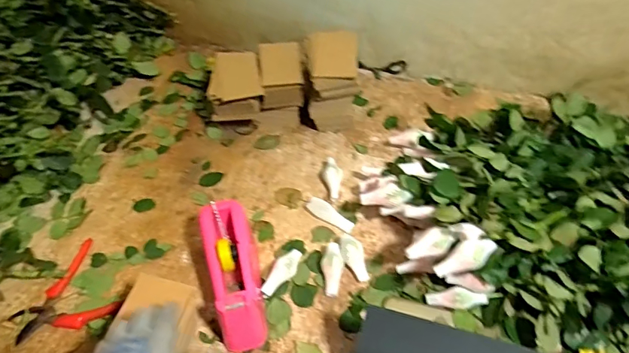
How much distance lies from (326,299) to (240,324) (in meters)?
0.159

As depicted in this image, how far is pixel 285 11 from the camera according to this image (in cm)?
102.8

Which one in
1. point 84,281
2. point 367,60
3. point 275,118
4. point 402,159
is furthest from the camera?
point 367,60

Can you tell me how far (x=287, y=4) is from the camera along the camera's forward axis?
101.9 centimetres

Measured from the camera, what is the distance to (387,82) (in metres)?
1.041

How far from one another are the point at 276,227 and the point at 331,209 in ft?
0.335

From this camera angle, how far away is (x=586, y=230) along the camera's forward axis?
0.612m

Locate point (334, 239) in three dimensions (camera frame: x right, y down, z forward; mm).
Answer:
(34, 108, 759)

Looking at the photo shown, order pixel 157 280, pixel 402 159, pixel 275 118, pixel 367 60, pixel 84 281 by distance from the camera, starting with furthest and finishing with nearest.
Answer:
pixel 367 60 → pixel 275 118 → pixel 402 159 → pixel 84 281 → pixel 157 280

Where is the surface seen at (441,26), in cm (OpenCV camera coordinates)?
(28.5, -33.7, 99.5)

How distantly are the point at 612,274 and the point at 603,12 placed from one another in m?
0.506

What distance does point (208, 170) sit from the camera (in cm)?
87.0

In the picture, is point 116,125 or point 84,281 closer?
point 84,281

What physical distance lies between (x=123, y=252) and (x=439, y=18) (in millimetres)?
808

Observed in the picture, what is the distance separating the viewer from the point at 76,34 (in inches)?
36.56

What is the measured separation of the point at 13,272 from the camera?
0.694 metres

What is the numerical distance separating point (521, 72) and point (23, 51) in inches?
40.61

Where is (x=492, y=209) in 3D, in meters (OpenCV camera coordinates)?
(0.277, 0.052, 0.690)

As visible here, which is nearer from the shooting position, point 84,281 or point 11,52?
point 84,281

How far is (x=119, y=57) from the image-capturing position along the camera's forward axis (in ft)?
3.264

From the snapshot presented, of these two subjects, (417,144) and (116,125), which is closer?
(417,144)

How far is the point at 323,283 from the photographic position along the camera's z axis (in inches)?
27.73

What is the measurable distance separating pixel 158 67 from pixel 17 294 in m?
0.601
